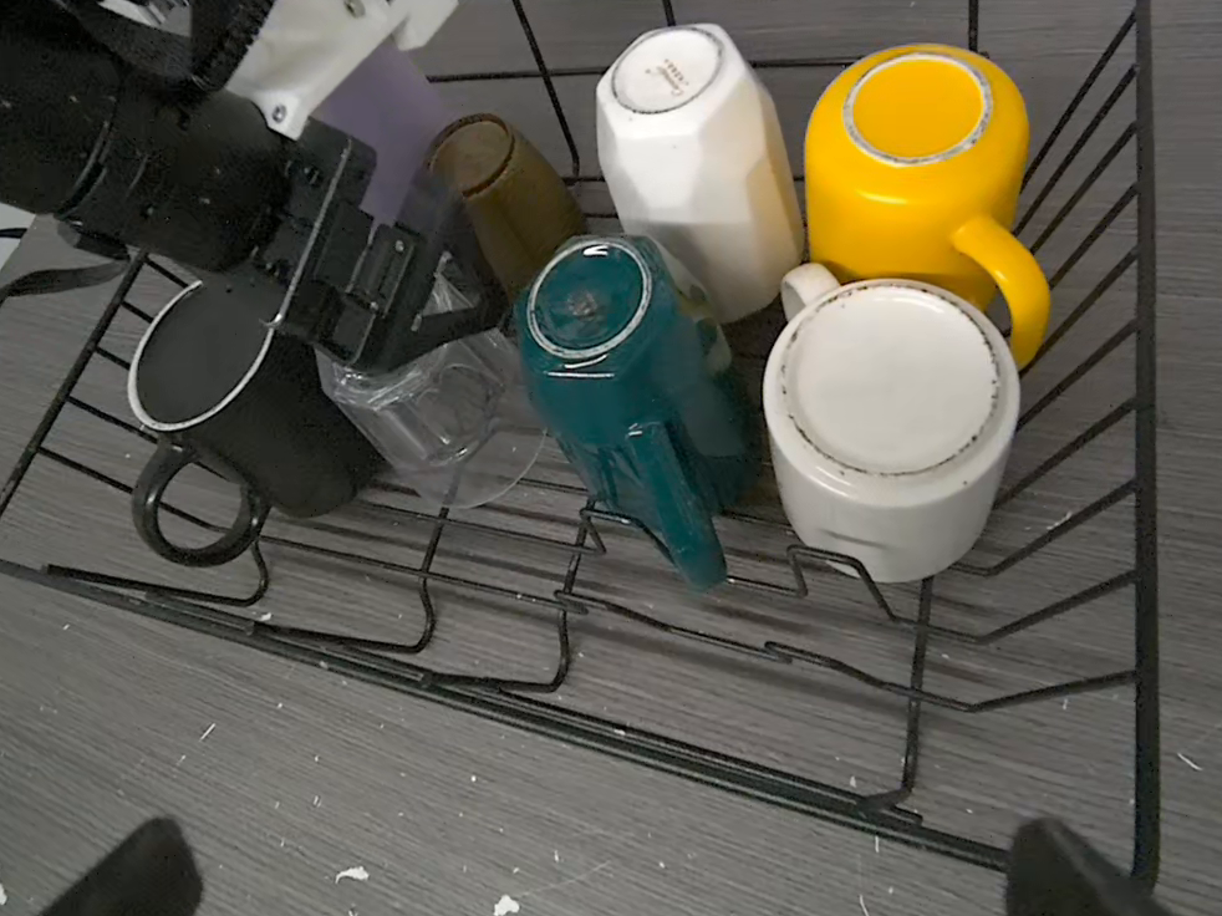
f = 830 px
Which direction, left or right, would the white mug at (894, 386) need to go to end up on the other side of the teal mug at (645, 407) as seen by the camera? left
For someone opposite the camera, to bring the teal mug at (645, 407) closer to the white mug at (894, 386), should I say move it to your left or right? left
When handing tools across in bottom-to-top image order, which of the teal mug at (645, 407) or the yellow mug at (918, 127) passes over last? the yellow mug
Does moving the yellow mug at (918, 127) to the image centre require increasing its x-coordinate? no
